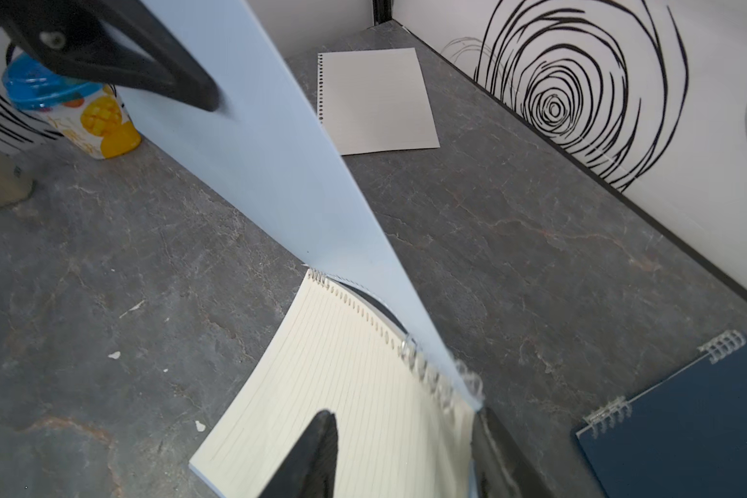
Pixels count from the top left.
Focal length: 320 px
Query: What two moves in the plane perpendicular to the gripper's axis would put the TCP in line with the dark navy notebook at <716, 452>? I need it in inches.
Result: You'd move 10 inches right and 7 inches down.
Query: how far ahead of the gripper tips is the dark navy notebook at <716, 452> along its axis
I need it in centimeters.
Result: 11 centimeters along the approach axis.
